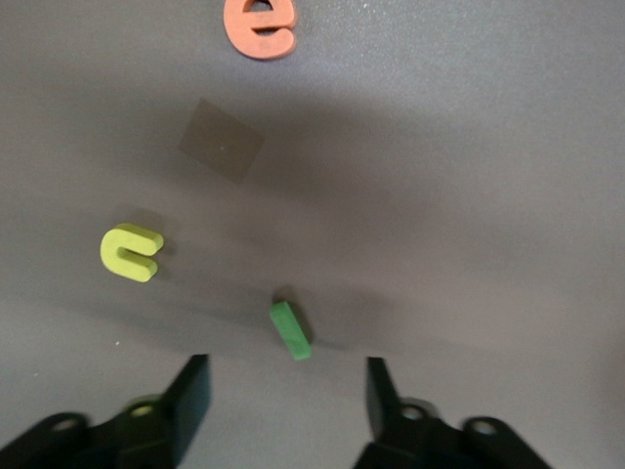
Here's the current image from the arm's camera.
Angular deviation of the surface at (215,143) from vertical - 90°
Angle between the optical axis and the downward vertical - 21°
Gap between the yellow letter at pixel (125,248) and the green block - 5.6 centimetres
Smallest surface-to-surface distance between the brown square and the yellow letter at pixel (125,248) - 3.9 centimetres
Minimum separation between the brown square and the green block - 6.0 centimetres
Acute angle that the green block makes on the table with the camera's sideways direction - 66°
